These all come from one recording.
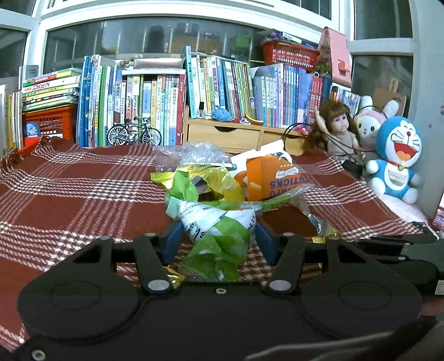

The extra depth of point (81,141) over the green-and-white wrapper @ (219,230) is 415 mm.
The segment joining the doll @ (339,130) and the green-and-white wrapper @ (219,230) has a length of 624 mm.
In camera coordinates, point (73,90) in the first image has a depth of 479 mm.
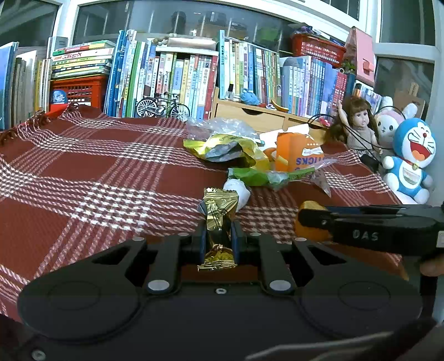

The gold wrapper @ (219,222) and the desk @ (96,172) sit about 226 mm from each other.
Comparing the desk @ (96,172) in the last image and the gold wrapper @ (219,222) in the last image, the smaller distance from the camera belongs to the gold wrapper.
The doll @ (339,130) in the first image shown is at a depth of 589 mm.
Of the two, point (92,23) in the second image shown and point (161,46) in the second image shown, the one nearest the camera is point (161,46) in the second image shown.
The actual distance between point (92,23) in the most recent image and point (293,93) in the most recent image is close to 977 mm.
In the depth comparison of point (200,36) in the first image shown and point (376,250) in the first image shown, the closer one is point (376,250) in the first image shown.
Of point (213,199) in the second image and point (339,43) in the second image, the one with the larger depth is point (339,43) in the second image.
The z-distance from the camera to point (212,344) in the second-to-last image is 37 mm.
